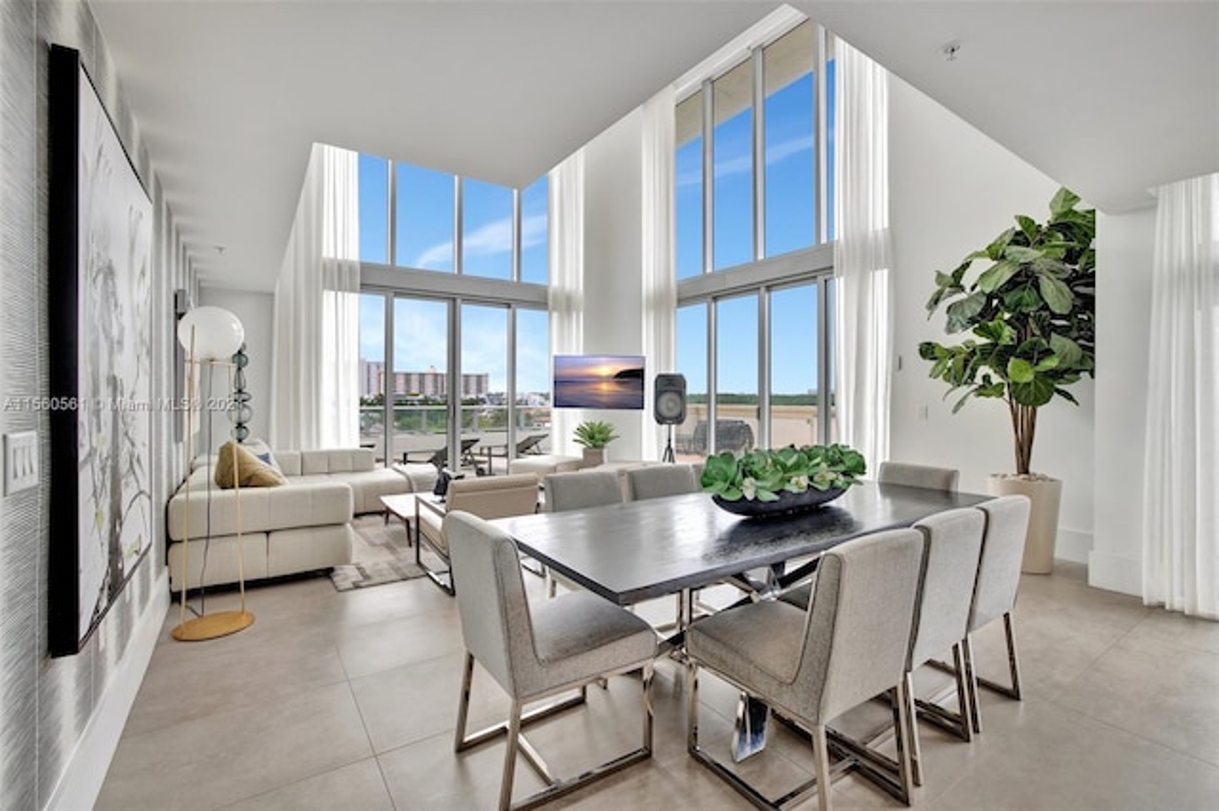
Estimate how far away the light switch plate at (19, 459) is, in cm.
120.4
